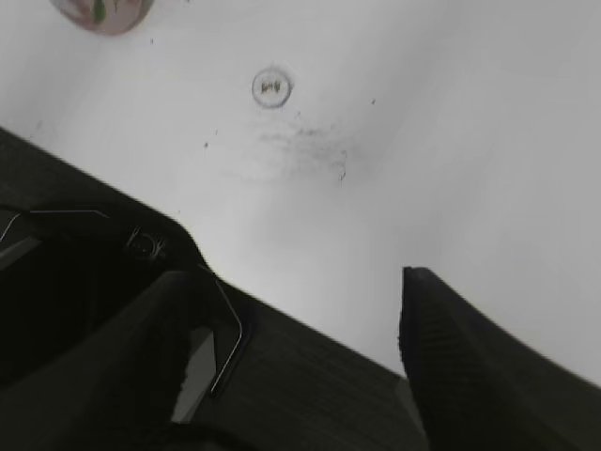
### Camera-to-point (102, 155) range? Answer in metres. No need to be exact.
0.36 meters

### Am I right that point (278, 409) is closer to the camera than point (538, 228), or not?
No

### Tell me how far into the scene point (137, 125) sits, measured from the camera. Answer in metres. No need to be exact.
0.37 meters

### How far off is point (48, 184) from whoever took this picture? Answer in metres. No need to be exact.
1.04 meters

### What's the depth of point (288, 263) in this frame? Answer in metres. No need to be exact.
0.37 meters

